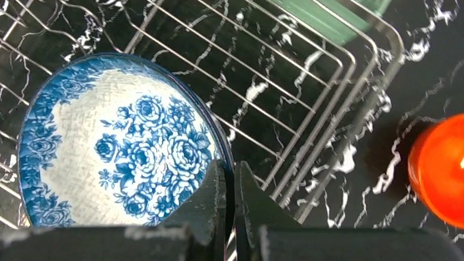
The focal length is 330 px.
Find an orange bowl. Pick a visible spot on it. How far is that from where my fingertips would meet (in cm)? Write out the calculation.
Where the fingertips would meet: at (231, 167), depth ≈ 14.9 cm
Orange bowl: at (452, 163), depth ≈ 34.7 cm
Forward = object depth - fingertip depth = 34.7 - 14.9 = 19.8 cm
Right of the fingertips ≈ 23.6 cm
Down from the fingertips ≈ 2.2 cm
Total distance = sqrt(forward^2 + right^2 + down^2) = sqrt(19.8^2 + 23.6^2 + 2.2^2) = 30.9 cm
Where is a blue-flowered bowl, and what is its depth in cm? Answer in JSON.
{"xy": [120, 142], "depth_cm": 19.0}
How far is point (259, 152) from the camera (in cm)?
36.0
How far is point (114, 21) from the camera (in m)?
0.353
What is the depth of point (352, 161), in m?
0.365
